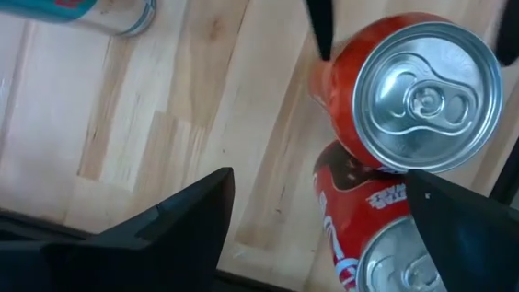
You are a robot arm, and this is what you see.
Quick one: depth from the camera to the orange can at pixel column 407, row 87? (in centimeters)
10

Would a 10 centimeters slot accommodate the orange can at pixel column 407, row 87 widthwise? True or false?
True

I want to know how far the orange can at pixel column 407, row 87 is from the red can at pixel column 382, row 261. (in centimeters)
7

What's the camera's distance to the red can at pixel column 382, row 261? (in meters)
0.12

